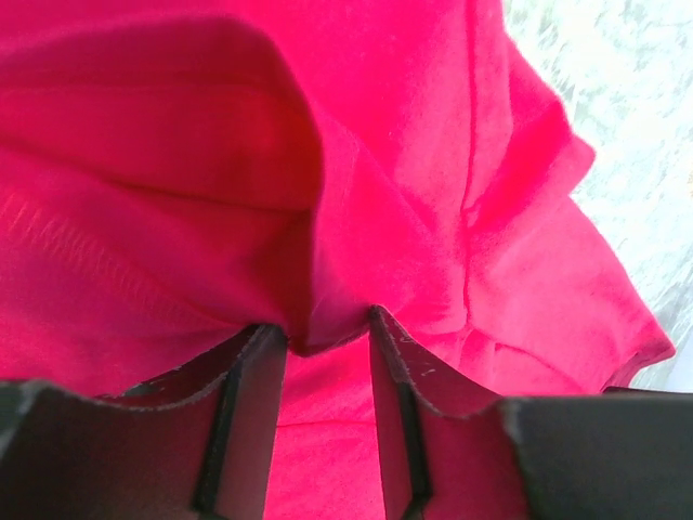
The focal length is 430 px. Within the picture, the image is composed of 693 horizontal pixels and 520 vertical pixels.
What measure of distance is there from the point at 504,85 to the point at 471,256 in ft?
0.23

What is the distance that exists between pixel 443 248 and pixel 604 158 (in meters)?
0.16

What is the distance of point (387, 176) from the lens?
14.7 centimetres

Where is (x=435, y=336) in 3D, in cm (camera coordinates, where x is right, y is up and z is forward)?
(4.2, -3.4, 19.8)

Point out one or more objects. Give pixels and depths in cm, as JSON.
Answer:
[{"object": "red cloth", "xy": [162, 163], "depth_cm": 11.1}]

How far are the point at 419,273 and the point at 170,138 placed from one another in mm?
100

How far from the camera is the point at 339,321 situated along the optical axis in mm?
151

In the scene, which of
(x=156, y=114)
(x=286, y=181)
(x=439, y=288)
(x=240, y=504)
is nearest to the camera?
(x=240, y=504)

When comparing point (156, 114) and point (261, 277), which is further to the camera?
point (261, 277)

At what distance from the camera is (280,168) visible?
0.13 m

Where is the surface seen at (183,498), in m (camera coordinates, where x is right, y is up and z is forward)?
(-0.024, -0.035, 0.063)

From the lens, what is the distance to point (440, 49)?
139mm

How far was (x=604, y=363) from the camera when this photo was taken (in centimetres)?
39.0

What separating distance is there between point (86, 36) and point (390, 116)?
0.09 m

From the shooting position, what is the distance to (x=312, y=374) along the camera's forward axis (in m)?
0.17

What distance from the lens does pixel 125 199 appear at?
0.356ft

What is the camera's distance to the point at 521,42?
176 mm
